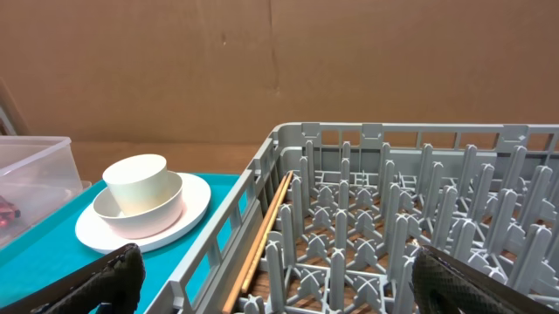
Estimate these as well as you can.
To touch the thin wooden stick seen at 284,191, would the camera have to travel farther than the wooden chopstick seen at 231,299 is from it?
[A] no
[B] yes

[B] yes

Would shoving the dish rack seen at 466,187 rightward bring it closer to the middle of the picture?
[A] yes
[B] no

[B] no

